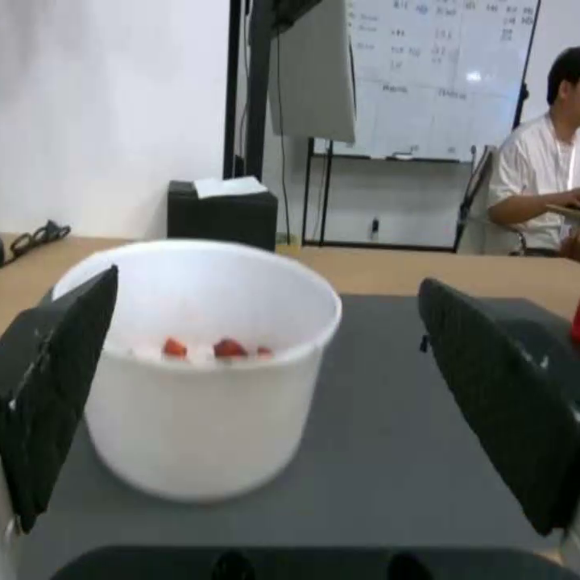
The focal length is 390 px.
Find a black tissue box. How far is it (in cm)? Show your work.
Location: (229, 218)
Opposite edges: (167, 208), (276, 222)
Apparent span = √((276 − 167)² + (222 − 208)²) = 110 px
Physical span ≈ 20.0 cm
Distance = focal length × physical span / apparent span = 390 × 20.0 / 110 = 70.9 cm
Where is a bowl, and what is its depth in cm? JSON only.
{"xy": [200, 429], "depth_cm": 26.1}
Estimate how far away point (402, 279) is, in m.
0.731
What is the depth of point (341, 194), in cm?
307.2
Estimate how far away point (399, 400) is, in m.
0.415
